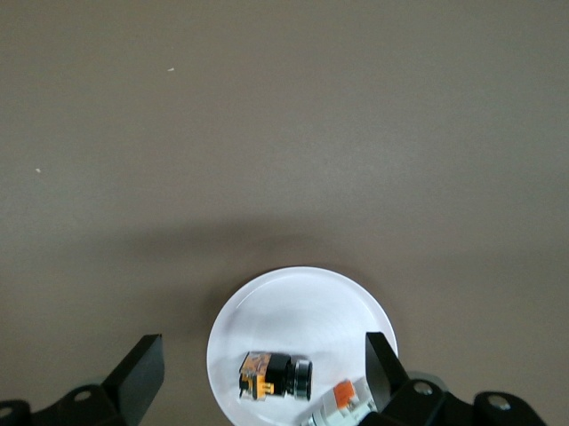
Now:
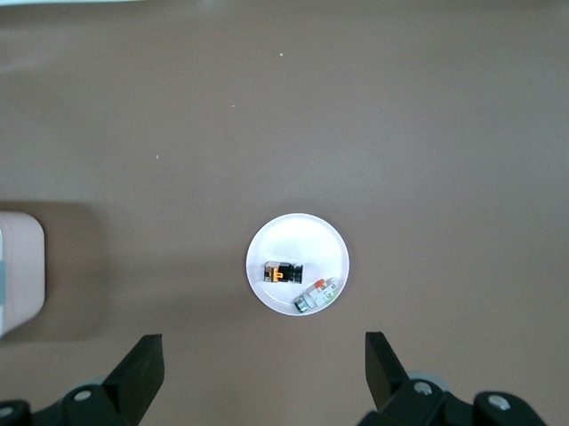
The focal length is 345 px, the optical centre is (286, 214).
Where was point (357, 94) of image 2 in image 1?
[400, 36]
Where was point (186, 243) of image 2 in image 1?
[100, 324]
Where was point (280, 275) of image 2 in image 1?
[269, 388]
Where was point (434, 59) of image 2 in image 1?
out of view
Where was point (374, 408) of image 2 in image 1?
on the gripper
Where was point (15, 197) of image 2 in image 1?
out of view
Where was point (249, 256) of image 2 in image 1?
[212, 346]
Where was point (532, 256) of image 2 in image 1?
out of view
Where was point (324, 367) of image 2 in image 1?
out of view
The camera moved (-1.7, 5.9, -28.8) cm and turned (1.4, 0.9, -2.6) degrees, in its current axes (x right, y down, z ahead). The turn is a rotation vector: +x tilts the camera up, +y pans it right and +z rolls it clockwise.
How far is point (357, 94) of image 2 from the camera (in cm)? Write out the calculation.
Match in image 1: (400, 36)
Lens distortion: small
Corrected for the turn = (400, 36) rotated by (-1.4, -0.9, 2.6) degrees = (400, 53)
Disparity in x = 400 − 357 = 43 px
Pixels from centre = 400 − 286 = 114 px
Depth = (focal length × move right − pixels from centre × move ahead) ÷ disparity = (345 × (-1.7) − 114 × (-28.8)) ÷ 43 = (-586.5 − (-3283.2)) ÷ 43 = 2696.7 ÷ 43 = 62.7 cm
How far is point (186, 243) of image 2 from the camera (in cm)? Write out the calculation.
Match in image 1: (100, 324)
Lens distortion: small
Corrected for the turn = (100, 324) rotated by (-1.4, -0.9, 2.6) degrees = (86, 326)
Disparity in x = 86 − 186 = -100 px
Pixels from centre = 86 − 286 = -200 px
Depth = (focal length × move right − pixels from centre × move ahead) ÷ disparity = (345 × (-1.7) − (-200) × (-28.8)) ÷ (-100) = (-586.5 − 5760) ÷ (-100) = -6346.5 ÷ (-100) = 63.5 cm
